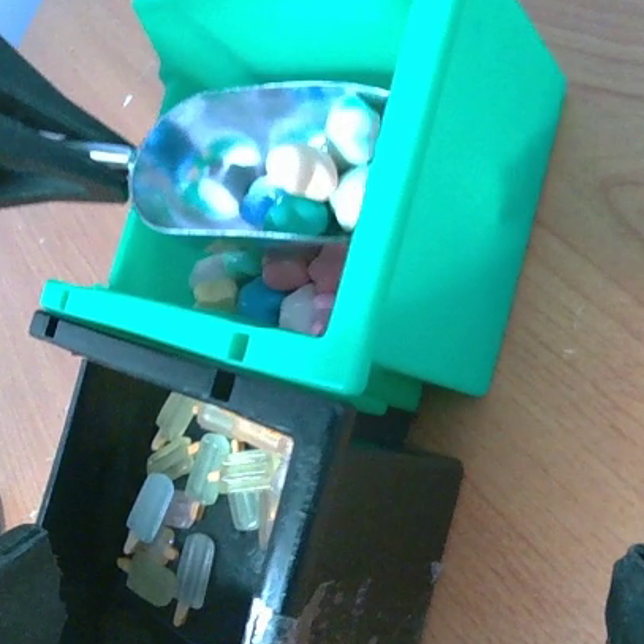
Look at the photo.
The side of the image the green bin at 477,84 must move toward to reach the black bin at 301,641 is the left.
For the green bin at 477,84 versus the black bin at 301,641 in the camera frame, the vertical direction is up.
